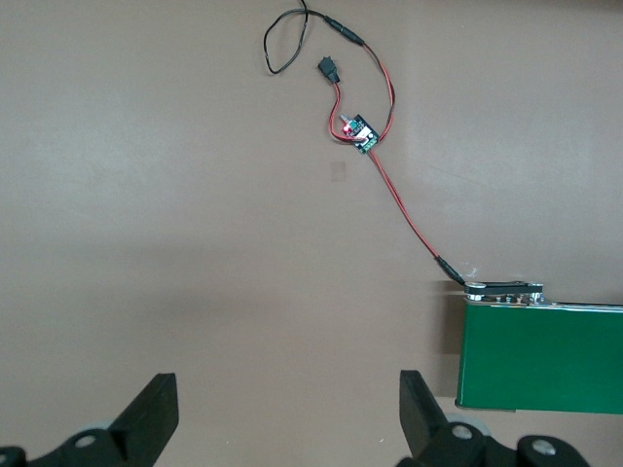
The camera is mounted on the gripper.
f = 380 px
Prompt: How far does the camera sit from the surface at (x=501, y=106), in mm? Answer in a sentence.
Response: The estimated depth of the surface at (x=501, y=106) from the camera is 553 millimeters.

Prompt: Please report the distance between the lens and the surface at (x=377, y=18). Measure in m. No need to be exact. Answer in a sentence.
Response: The camera sees the surface at (x=377, y=18) at a depth of 0.54 meters.

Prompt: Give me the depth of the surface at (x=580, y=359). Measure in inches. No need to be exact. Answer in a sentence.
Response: Seen from the camera, the surface at (x=580, y=359) lies at a depth of 20 inches.

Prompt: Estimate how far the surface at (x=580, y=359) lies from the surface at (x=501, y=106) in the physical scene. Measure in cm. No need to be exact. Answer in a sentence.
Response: The distance from the surface at (x=501, y=106) to the surface at (x=580, y=359) is 38 centimeters.

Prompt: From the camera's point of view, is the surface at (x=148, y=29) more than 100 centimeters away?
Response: no

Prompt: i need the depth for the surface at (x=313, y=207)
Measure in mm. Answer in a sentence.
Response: The distance between the lens and the surface at (x=313, y=207) is 573 millimeters.

